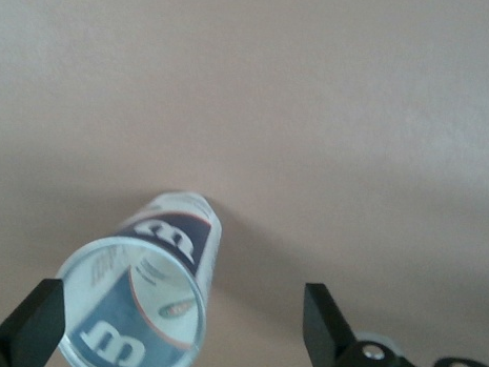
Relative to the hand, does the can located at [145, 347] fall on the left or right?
Left.

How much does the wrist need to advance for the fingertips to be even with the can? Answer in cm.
5.0 cm.

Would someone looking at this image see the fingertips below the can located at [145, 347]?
No.

